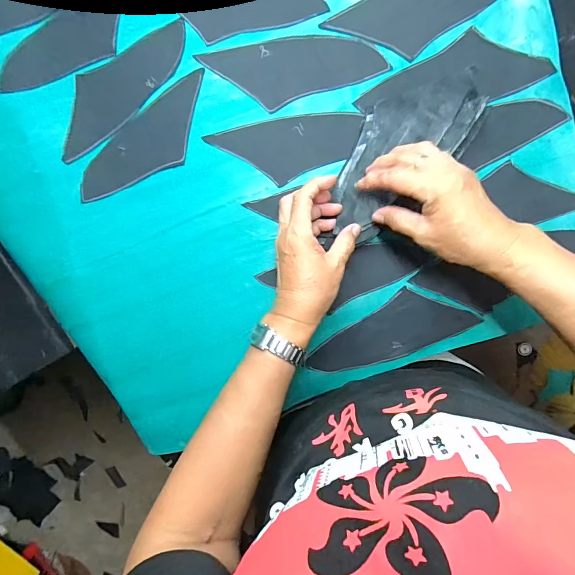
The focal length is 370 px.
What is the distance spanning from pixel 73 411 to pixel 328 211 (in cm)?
128.1

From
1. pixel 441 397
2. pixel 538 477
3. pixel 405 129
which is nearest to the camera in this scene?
pixel 538 477

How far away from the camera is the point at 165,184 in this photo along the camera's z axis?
0.430m

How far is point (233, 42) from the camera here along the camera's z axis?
0.404 m

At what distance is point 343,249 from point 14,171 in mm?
378

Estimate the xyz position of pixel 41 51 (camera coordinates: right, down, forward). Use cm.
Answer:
(-26.7, -25.5, 40.0)

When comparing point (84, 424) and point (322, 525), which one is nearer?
point (322, 525)

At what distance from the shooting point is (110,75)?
41.3cm

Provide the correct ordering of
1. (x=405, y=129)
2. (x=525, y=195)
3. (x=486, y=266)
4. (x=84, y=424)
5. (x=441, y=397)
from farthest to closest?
(x=84, y=424)
(x=525, y=195)
(x=405, y=129)
(x=486, y=266)
(x=441, y=397)

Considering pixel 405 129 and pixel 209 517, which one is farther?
pixel 405 129

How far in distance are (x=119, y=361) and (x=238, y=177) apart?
27.4 cm

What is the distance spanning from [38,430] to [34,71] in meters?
1.271

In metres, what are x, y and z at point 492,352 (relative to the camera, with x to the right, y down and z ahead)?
(0.622, 0.198, 1.123)

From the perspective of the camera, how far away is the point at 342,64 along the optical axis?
1.341ft

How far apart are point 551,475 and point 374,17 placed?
0.435 metres

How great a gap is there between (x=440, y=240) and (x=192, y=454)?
277 mm

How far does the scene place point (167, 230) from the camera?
440 millimetres

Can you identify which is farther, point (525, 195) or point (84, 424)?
point (84, 424)

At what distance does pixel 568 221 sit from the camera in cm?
40.5

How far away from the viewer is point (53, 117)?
416mm

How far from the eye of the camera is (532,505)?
158 mm

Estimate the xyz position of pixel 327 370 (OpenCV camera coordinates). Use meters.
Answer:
(0.048, 0.100, 0.444)

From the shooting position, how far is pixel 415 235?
1.085 feet
